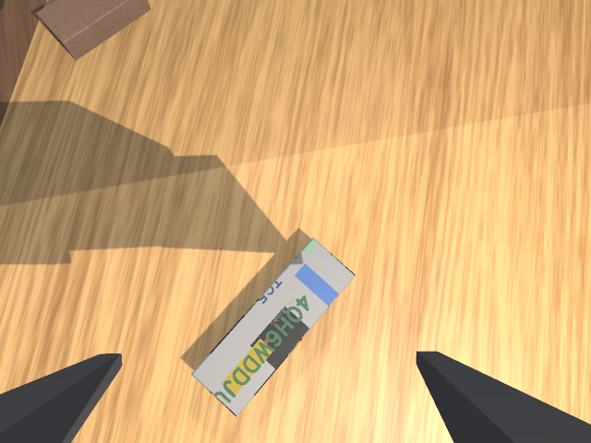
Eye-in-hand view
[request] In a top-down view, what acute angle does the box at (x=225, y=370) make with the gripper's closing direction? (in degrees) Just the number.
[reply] 48
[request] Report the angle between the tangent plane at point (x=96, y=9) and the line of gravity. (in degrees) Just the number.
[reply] 90
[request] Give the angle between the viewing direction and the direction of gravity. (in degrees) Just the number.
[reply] 12
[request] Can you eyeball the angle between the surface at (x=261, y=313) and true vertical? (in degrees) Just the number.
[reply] 90
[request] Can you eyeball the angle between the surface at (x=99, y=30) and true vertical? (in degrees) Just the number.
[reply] 0
